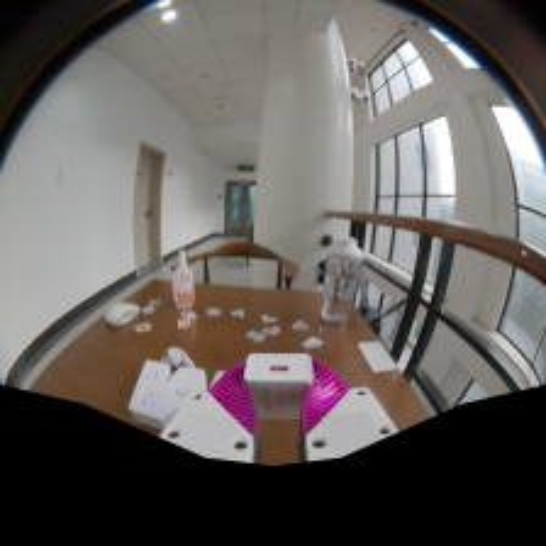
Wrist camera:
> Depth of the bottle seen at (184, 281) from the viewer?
0.50 metres
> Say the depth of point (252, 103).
3.29 metres
